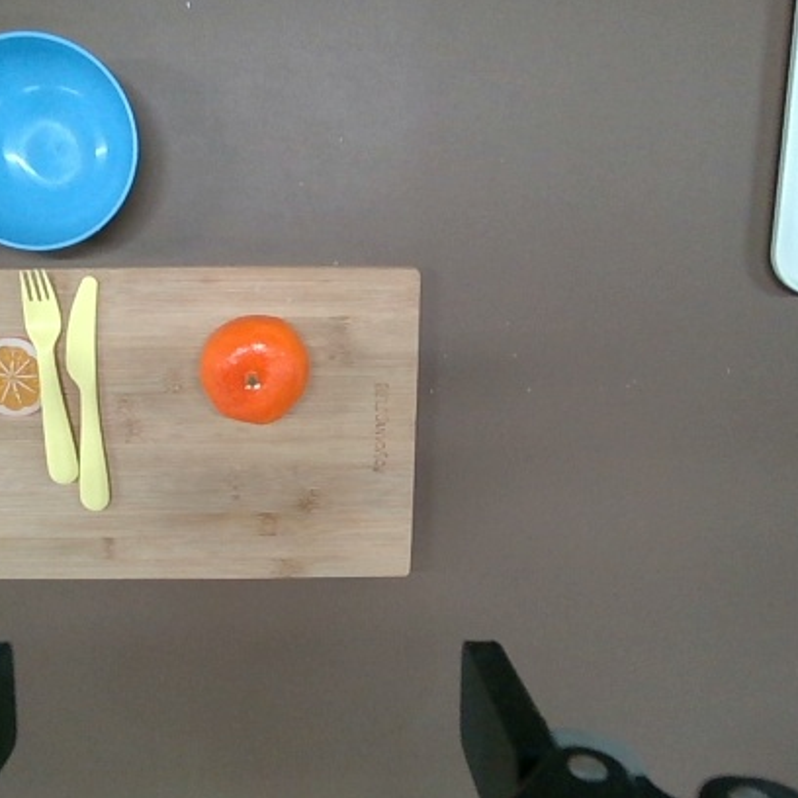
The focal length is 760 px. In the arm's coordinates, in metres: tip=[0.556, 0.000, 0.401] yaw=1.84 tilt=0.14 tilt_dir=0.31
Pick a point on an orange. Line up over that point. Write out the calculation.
Orange: pixel (253, 364)
Going straight down, the gripper lands at: (268, 349)
Error right in the picture: about -0.010 m
Error up in the picture: about -0.010 m
Picture right, in the arm's axes = (cos(yaw), sin(yaw)) = (cos(1.84), sin(1.84)) = (-0.266, 0.964)
Picture up, in the arm's axes = (-sin(yaw), cos(yaw)) = (-0.964, -0.266)
Move = error right * picture right + error up * picture up = -0.010 * (-0.266, 0.964) + (-0.010) * (-0.964, -0.266) = (0.012, -0.007) m
Target = tip + move = (0.556, 0.000) + (0.012, -0.007) = (0.568, -0.007) m
Length of the move = sqrt(0.012^2 + (-0.007)^2) = 0.014 m
Lined up before the move (within 0.02 m)? 0.014 < 0.02, so yes
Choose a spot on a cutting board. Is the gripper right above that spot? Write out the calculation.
Cutting board: pixel (296, 495)
Going straight down, the gripper lands at: (268, 349)
Error right in the picture: about 0.017 m
Error up in the picture: about -0.123 m
Picture right, in the arm's axes = (cos(yaw), sin(yaw)) = (cos(1.84), sin(1.84)) = (-0.266, 0.964)
Picture up, in the arm's axes = (-sin(yaw), cos(yaw)) = (-0.964, -0.266)
Move = error right * picture right + error up * picture up = 0.017 * (-0.266, 0.964) + (-0.123) * (-0.964, -0.266) = (0.114, 0.049) m
Target = tip + move = (0.556, 0.000) + (0.114, 0.049) = (0.670, 0.049) m
Length of the move = sqrt(0.114^2 + 0.049^2) = 0.124 m
Lined up (within 0.02 m)? 0.124 >= 0.02, so no
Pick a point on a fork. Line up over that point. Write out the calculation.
Fork: pixel (40, 304)
Going straight down, the gripper lands at: (268, 349)
Error right in the picture: about -0.161 m
Error up in the picture: about 0.026 m
Picture right, in the arm's axes = (cos(yaw), sin(yaw)) = (cos(1.84), sin(1.84)) = (-0.266, 0.964)
Picture up, in the arm's axes = (-sin(yaw), cos(yaw)) = (-0.964, -0.266)
Move = error right * picture right + error up * picture up = -0.161 * (-0.266, 0.964) + 0.026 * (-0.964, -0.266) = (0.018, -0.162) m
Target = tip + move = (0.556, 0.000) + (0.018, -0.162) = (0.574, -0.162) m
Length of the move = sqrt(0.018^2 + (-0.162)^2) = 0.163 m
Lined up before the move (within 0.02 m)? 0.163 >= 0.02, so no
